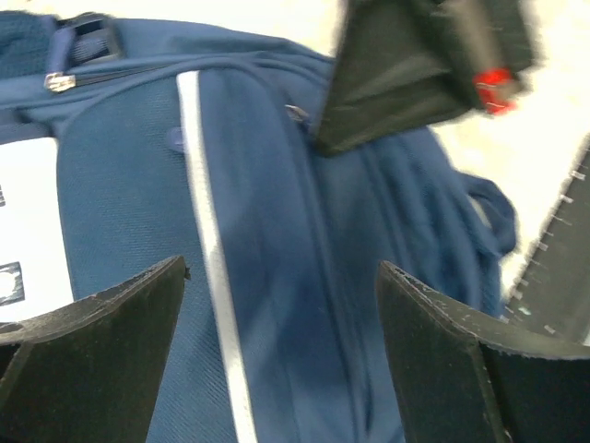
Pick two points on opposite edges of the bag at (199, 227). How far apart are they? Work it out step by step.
Actual span ≈ 31.1 cm
Edge pixels: (30, 227), (513, 227)
Span in pixels = 513 - 30 = 483 px
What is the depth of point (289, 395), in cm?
18.7
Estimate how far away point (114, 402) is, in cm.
9.2
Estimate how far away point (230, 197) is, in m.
0.193
